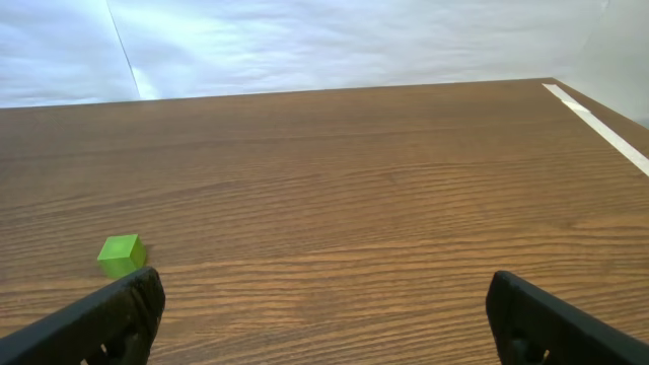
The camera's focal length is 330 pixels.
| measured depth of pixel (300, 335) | 25.0 cm |
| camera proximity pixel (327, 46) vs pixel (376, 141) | pixel (376, 141) |
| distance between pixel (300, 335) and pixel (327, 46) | 47.3 cm |
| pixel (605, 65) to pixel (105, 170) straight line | 90.6 cm |
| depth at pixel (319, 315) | 26.1 cm |
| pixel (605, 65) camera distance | 66.2 cm |
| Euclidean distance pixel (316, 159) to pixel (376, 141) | 9.5 cm |
